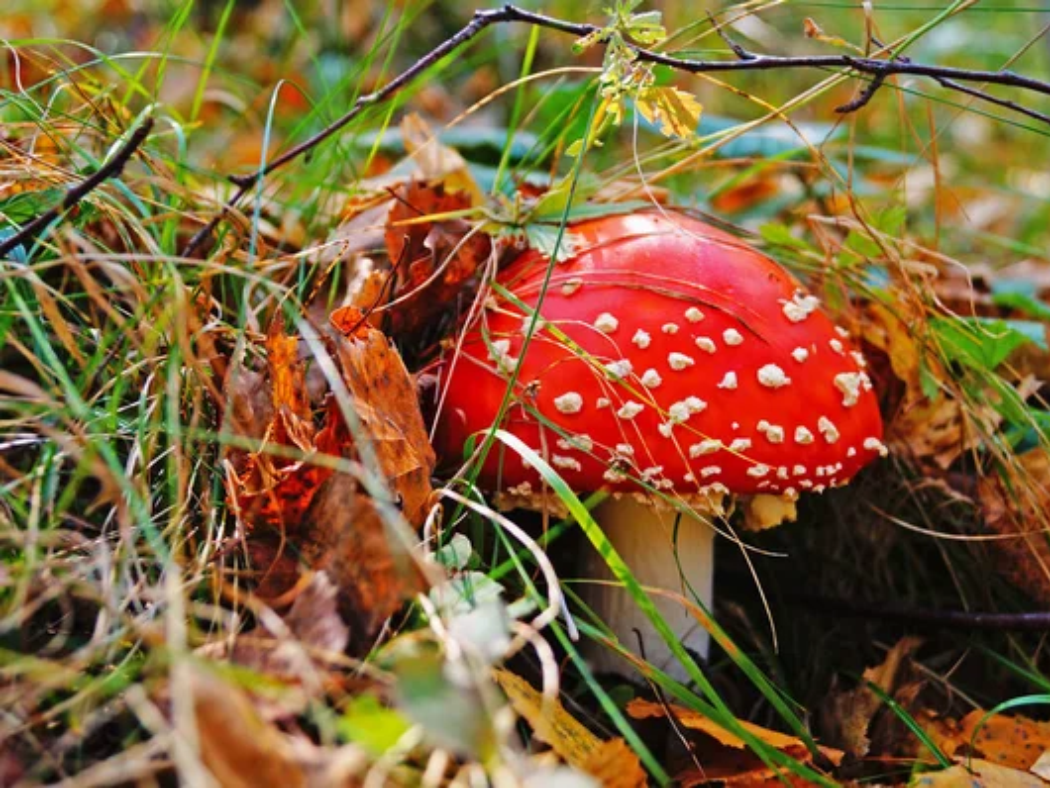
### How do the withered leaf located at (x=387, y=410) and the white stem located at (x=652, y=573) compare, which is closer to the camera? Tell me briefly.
the withered leaf

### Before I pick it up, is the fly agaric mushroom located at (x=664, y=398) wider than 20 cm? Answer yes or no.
no

